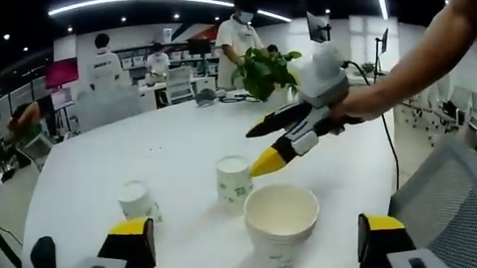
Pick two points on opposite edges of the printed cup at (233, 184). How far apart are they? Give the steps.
Actual span ≈ 5.7 cm
Edge pixels: (217, 184), (253, 184)
Apparent span = 253 − 217 = 36 px
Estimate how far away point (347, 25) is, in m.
4.500
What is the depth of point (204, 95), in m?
1.021
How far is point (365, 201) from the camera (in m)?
0.284
